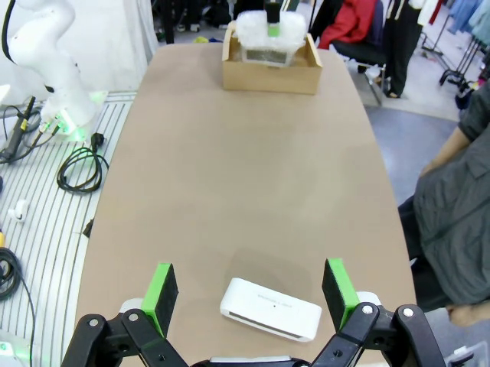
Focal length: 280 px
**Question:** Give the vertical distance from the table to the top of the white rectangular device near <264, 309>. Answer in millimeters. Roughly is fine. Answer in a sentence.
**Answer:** Measured up from the table, the highest point of the white rectangular device near <264, 309> is at 72mm.

